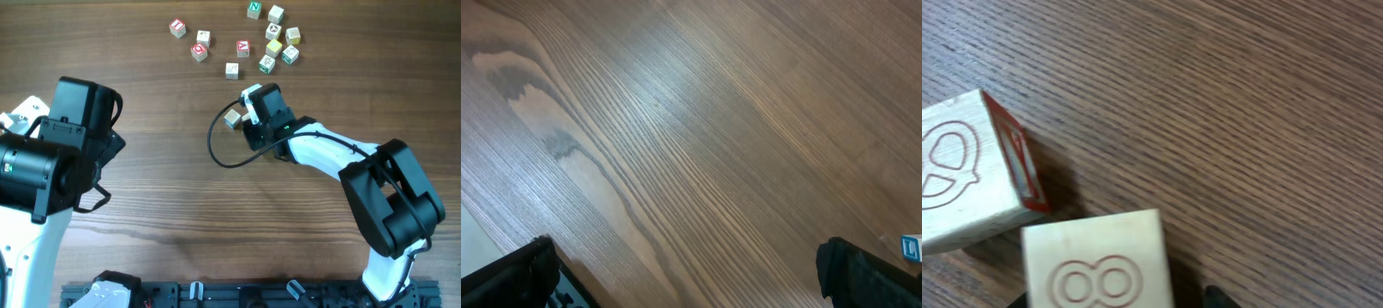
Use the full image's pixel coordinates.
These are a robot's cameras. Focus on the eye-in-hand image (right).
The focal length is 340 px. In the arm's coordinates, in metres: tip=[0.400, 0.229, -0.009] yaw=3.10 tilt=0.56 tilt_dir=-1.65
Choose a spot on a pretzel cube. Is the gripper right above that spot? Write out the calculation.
Pretzel cube: pixel (945, 173)
Where the gripper would land: (1125, 301)
Error right in the picture ≈ -0.039 m
Error up in the picture ≈ 0.032 m
Picture right, in the arm's axes = (cos(yaw), sin(yaw)) = (cos(3.10), sin(3.10)) = (-0.999, 0.042)
Picture up, in the arm's axes = (-sin(yaw), cos(yaw)) = (-0.042, -0.999)
Move = error right * picture right + error up * picture up = -0.039 * (-0.999, 0.042) + 0.032 * (-0.042, -0.999) = (0.038, -0.034) m
Goal = tip + move = (0.400, 0.229) + (0.038, -0.034) = (0.438, 0.195) m
Length of the move = sqrt(0.038^2 + (-0.034)^2) = 0.051 m
Lined up (within 0.02 m)? 0.051 >= 0.02, so no
